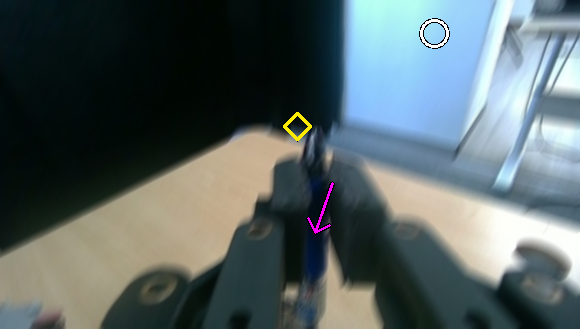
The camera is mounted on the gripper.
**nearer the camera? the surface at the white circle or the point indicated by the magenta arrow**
The point indicated by the magenta arrow.

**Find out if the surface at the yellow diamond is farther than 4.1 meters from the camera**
No.

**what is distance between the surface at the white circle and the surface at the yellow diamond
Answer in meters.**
0.85 meters.

